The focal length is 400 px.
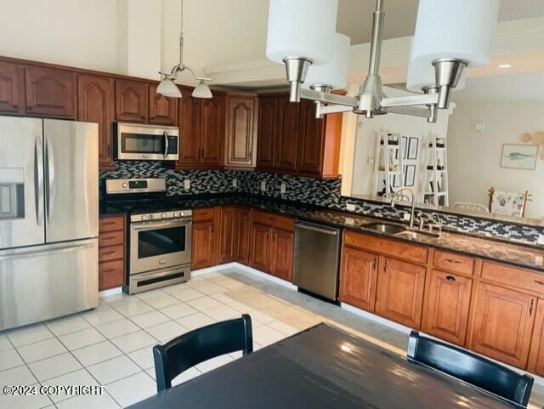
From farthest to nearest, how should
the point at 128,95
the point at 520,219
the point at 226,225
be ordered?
the point at 226,225 → the point at 128,95 → the point at 520,219

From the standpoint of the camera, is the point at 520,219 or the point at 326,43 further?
the point at 520,219

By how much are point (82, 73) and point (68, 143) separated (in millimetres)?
884

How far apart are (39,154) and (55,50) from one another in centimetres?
148

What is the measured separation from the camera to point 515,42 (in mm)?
2844

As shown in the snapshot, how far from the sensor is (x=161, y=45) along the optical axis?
4867 mm

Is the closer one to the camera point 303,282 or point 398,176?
point 303,282

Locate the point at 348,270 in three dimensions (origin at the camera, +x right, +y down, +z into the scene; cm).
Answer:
(79, 68, 408)

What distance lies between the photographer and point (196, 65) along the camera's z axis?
5293 millimetres

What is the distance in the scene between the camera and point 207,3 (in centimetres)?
523

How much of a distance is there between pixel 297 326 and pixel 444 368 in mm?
2185

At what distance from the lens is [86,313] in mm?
3812

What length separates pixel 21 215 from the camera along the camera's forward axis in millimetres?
3285

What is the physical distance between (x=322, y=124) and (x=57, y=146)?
268cm

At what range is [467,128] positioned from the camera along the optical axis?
8.29 meters

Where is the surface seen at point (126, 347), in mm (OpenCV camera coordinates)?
(-1174, 1150, 3215)

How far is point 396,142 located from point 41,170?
440cm

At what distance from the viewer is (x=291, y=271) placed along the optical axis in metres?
4.68

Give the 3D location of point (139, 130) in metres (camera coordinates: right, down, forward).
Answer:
(-1.43, -0.80, 4.33)

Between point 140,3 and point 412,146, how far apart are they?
4.41m

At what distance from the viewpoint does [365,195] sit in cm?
482

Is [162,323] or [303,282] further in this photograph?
[303,282]

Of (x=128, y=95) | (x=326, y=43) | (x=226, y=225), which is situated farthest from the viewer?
(x=226, y=225)
